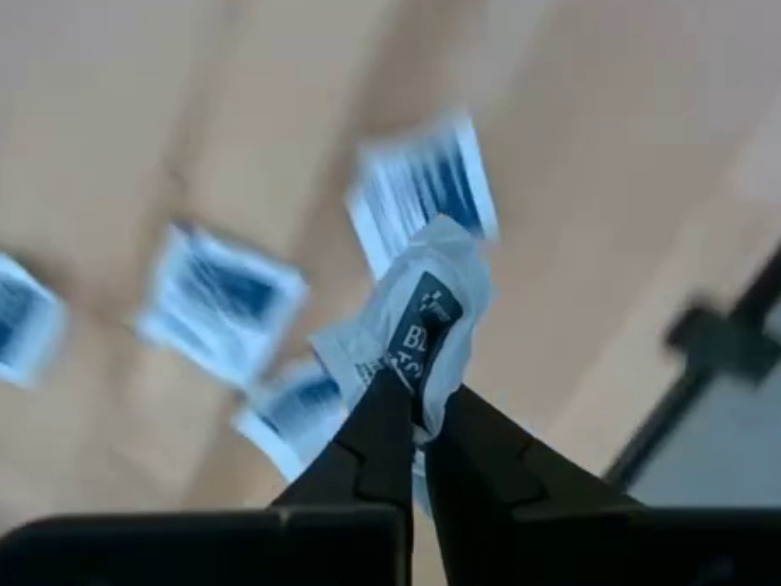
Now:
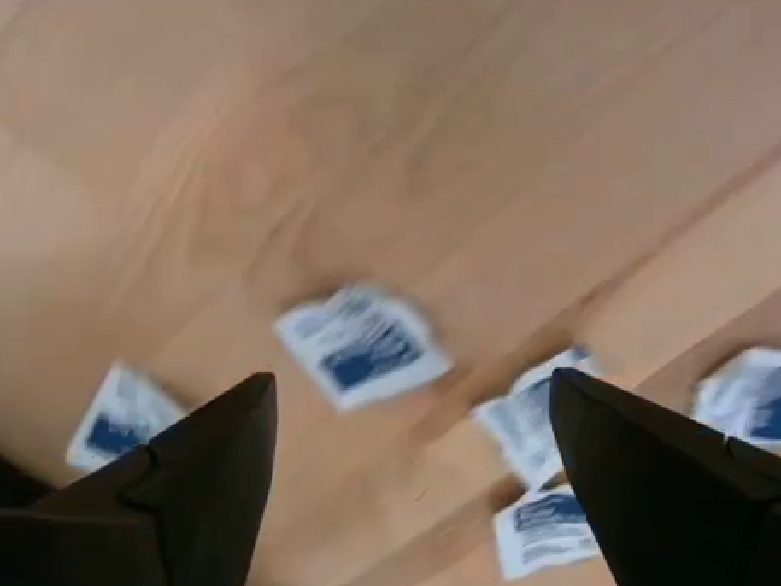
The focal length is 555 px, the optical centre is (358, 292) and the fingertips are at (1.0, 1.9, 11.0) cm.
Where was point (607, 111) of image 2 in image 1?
out of view
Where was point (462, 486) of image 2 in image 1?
[192, 411]
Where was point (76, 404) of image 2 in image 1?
out of view
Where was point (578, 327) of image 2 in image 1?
[174, 198]
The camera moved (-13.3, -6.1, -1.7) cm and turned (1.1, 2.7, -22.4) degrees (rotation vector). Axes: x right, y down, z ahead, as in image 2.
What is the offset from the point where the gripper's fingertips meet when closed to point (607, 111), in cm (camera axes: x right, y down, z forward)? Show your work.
Same point in image 1: out of view, so can't triangulate
Depth ≈ 16.7 cm
Right of the camera = (x − centre x) × depth / focal length = (607 − 358) × 16.7 / 555 = 7.5 cm
Down from the camera = (y − centre y) × depth / focal length = (111 − 292) × 16.7 / 555 = -5.4 cm
From the fingertips = (right, down, depth) − fingertips = (7.5, -5.4, 16.7) − (1.0, 1.9, 11.0) = (6.5, -7.3, 5.7) cm
Would closing now pinch that exact spot? no
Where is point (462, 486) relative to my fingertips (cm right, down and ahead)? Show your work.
Same point in image 1: (192, 411)
Lens distortion: small
With the camera's turn undone = (192, 411) rotated by (-1.1, -2.7, 22.4) degrees = (127, 345)
Parallax in x = 127 − 462 = -335 px
Pixels from centre = 127 − 358 = -231 px
Depth = (focal length × move right − pixels from centre × move ahead) / parallax = (555 × (-13.3) − (-231) × (-1.7)) / (-335) = (-7381.5 − 392.7) / (-335) = -7774.2 / (-335) = 23.2 cm
Right of the camera = (x − centre x) × depth / focal length = (462 − 358) × 23.2 / 555 = 4.3 cm
Down from the camera = (y − centre y) × depth / focal length = (486 − 292) × 23.2 / 555 = 8.1 cm
From the fingertips = (right, down, depth) − fingertips = (4.3, 8.1, 23.2) − (1.0, 1.9, 11.0) = (3.3, 6.2, 12.2) cm
Would closing now pinch that exact spot? no
